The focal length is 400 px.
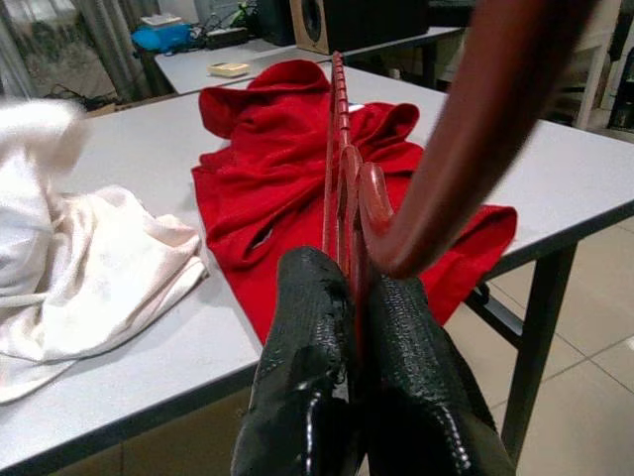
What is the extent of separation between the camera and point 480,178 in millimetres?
41

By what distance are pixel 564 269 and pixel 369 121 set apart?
0.780ft

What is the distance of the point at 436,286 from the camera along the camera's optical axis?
23.6cm

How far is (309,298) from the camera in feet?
0.22

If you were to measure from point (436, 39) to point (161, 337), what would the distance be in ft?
3.17

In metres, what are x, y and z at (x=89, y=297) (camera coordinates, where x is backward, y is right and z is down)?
(-0.251, -0.140, 0.038)

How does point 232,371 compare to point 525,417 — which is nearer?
point 232,371

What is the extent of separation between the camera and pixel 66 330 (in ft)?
0.78

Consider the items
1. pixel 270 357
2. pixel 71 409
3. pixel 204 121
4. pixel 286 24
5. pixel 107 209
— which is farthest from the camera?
pixel 286 24

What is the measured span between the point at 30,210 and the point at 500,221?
0.30 metres

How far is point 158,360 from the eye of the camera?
22.7 centimetres

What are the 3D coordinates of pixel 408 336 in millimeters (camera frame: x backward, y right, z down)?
(-61, 14, 15)

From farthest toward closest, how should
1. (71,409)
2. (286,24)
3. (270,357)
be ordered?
(286,24) > (71,409) > (270,357)

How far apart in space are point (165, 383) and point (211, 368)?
2.4 cm

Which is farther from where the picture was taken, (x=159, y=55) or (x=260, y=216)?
(x=159, y=55)

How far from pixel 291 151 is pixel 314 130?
28 mm

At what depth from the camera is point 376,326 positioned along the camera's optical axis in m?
0.07

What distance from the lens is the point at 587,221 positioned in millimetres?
284

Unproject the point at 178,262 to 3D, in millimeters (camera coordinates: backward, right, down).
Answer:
(-289, -97, 19)

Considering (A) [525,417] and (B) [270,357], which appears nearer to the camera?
(B) [270,357]

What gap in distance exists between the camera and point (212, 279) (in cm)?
28.4

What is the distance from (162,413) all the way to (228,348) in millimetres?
45

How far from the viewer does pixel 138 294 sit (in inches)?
10.10
